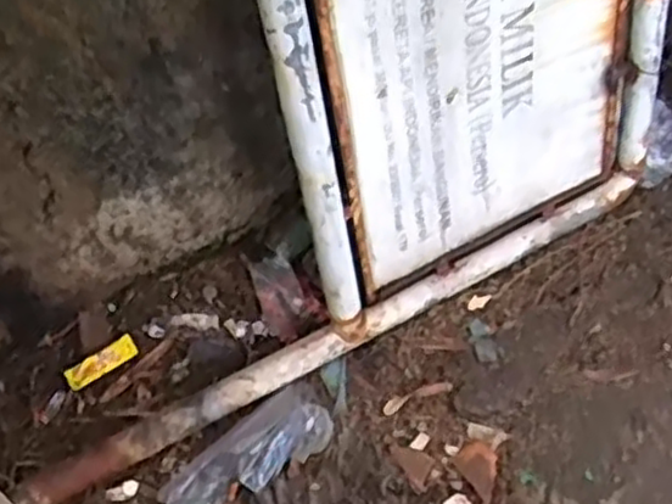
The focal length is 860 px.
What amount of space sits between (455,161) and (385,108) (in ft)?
0.67

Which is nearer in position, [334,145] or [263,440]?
[334,145]

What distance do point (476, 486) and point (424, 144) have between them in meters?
0.56

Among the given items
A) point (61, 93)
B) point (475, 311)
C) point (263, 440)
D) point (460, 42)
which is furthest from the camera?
point (475, 311)

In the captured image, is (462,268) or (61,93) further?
(462,268)

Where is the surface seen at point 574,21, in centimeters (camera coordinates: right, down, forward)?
(35.9, -34.8, 129.3)

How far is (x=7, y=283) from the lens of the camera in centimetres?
134.1

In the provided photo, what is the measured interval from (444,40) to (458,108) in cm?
13.1

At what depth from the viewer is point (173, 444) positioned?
139.2cm

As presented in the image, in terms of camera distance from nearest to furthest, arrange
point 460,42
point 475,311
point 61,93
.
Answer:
point 61,93 → point 460,42 → point 475,311

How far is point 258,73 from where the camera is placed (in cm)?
127.8

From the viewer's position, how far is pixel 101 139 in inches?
48.06

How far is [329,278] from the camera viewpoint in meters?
1.39

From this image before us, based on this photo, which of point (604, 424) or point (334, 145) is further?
point (604, 424)

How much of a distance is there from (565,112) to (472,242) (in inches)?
10.55

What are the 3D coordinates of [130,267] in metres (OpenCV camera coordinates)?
(-0.349, 0.026, 1.459)

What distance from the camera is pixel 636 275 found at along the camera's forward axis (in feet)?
5.12

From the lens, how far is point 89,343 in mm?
1469

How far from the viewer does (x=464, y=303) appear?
1545 mm

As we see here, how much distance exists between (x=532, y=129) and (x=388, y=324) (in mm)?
404

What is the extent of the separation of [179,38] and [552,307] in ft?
2.64

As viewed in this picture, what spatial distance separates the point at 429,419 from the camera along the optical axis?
1.44m

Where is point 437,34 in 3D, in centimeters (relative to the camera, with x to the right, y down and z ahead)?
(14.3, -30.6, 120.6)
